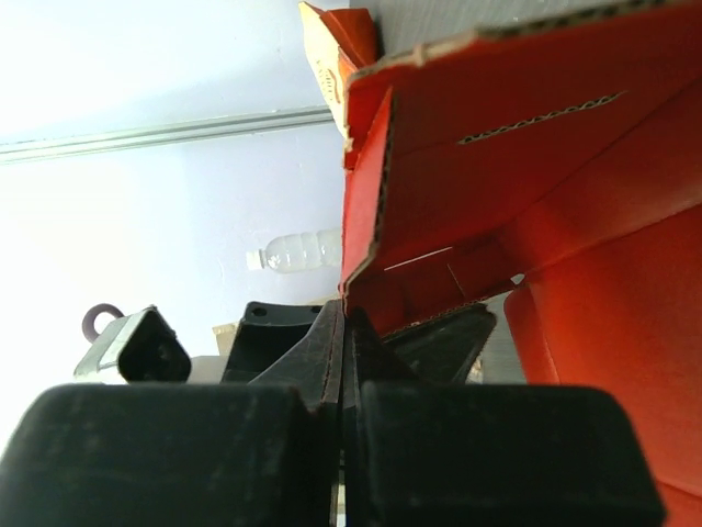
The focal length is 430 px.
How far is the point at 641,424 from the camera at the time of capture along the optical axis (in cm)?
13.0

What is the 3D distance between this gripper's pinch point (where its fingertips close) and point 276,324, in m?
0.082

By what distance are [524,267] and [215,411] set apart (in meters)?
0.160

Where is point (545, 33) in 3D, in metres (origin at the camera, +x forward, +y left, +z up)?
(0.066, -0.030, 0.035)

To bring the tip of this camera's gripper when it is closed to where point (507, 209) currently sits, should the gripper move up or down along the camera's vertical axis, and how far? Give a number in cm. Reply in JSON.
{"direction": "up", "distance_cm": 3.7}

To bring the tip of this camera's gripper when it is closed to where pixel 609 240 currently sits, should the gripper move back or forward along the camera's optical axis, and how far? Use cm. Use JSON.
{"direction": "back", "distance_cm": 2.0}

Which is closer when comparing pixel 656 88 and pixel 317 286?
pixel 656 88

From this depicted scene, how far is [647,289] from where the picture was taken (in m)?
0.119

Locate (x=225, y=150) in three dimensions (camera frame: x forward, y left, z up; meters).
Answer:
(0.916, 0.272, 0.240)

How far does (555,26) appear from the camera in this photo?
67 millimetres

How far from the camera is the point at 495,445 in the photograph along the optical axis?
32 millimetres

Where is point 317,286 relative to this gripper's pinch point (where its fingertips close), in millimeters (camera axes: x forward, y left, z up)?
(739, 70, -29)

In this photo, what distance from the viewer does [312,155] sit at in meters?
0.929

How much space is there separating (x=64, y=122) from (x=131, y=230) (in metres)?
0.237

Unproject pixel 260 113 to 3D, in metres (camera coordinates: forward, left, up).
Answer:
(0.909, 0.196, 0.317)

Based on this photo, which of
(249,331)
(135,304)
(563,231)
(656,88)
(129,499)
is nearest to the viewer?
(129,499)

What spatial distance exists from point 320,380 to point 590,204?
103 mm

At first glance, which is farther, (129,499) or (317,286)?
(317,286)

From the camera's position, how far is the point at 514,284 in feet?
0.596

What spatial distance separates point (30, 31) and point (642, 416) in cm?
80.8

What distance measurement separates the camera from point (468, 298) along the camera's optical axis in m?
0.189

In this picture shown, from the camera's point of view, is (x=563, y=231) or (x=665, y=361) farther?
(x=563, y=231)

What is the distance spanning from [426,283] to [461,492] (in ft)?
0.520

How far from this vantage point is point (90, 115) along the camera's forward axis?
82.1 centimetres

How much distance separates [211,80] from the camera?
0.772 metres

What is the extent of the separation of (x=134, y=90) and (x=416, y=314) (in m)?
0.788

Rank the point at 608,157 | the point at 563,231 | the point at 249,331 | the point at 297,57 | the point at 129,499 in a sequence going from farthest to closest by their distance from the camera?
the point at 297,57 → the point at 249,331 → the point at 563,231 → the point at 608,157 → the point at 129,499
